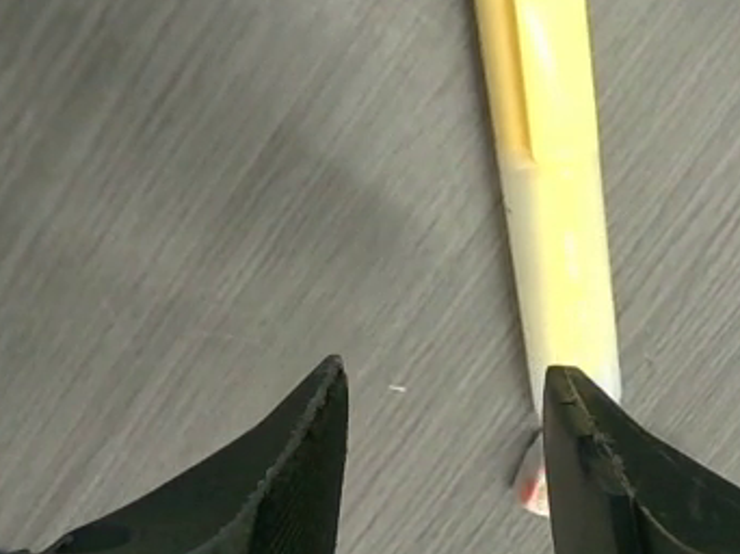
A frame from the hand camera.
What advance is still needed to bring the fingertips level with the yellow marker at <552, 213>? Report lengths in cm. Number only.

5.3

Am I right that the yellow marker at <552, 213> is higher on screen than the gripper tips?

yes

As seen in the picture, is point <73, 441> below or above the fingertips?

below

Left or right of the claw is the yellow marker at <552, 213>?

right

